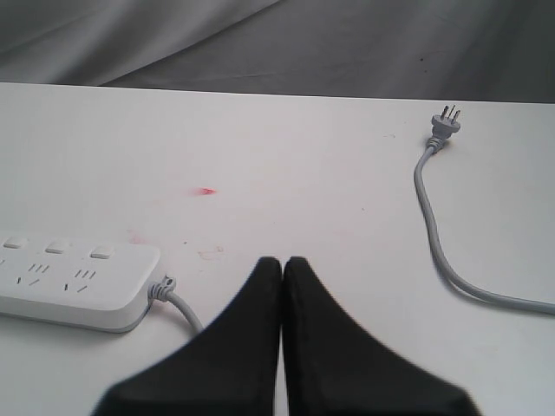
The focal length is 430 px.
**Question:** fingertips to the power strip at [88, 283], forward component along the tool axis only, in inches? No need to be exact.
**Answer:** ~7 in

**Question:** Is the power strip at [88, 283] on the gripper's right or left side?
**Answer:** left

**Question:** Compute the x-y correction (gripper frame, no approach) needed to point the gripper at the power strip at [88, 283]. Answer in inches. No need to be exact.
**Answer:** left: 6 in, then down: 4 in

